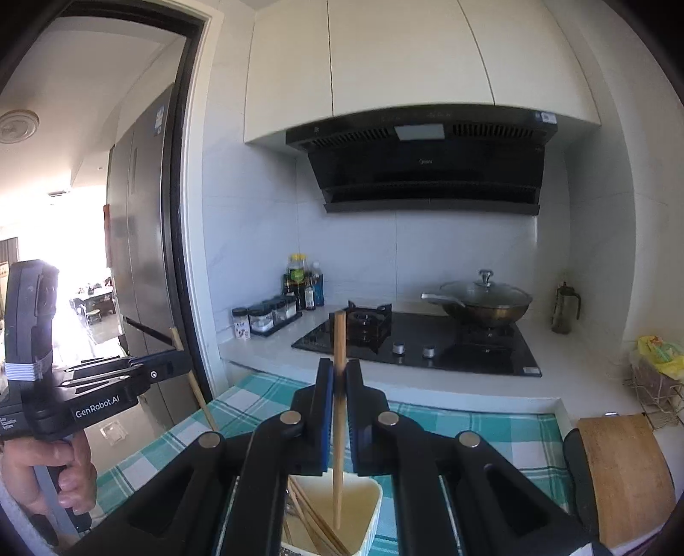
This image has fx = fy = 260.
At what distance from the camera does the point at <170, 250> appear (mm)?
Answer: Approx. 727 mm.
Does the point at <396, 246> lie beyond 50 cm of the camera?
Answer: Yes.
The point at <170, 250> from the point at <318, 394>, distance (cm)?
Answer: Approx. 85.3 cm.
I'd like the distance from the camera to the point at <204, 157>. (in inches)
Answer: Approx. 27.4 in.
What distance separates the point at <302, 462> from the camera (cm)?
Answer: Approx. 6.8 cm.
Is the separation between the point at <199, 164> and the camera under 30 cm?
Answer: No.
